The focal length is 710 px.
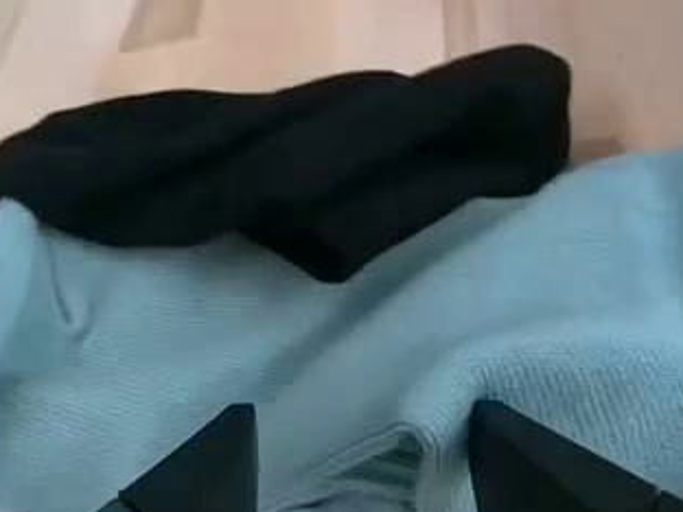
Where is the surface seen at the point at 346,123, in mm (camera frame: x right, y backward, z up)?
(1, -168, 30)

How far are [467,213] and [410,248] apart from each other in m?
0.015

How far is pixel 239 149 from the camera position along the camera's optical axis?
183 millimetres

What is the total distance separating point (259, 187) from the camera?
0.165m

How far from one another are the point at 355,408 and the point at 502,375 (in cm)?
2.9

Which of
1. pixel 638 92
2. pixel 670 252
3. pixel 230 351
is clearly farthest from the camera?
pixel 638 92

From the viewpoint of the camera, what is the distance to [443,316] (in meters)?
0.138

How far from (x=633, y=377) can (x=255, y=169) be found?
9.5 cm

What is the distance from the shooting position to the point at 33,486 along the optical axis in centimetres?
14.6

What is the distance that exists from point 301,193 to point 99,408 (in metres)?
0.066

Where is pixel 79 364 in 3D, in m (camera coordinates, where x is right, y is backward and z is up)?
(-0.062, -0.165, -0.026)

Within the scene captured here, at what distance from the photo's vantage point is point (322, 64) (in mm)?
235

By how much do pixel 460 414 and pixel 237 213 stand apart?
3.01 inches

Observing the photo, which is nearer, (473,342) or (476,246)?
(473,342)

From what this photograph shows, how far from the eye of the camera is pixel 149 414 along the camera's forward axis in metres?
0.154

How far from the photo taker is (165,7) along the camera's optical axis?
0.277m

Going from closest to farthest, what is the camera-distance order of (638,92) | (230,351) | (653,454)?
(653,454), (230,351), (638,92)

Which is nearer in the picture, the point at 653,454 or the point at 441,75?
the point at 653,454

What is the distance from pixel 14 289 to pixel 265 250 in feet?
0.200

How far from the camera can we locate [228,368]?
0.514 ft

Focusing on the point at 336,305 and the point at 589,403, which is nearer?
the point at 589,403

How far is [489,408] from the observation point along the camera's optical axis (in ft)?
0.336

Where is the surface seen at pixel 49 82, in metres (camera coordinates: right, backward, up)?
(-0.111, -0.268, 0.066)
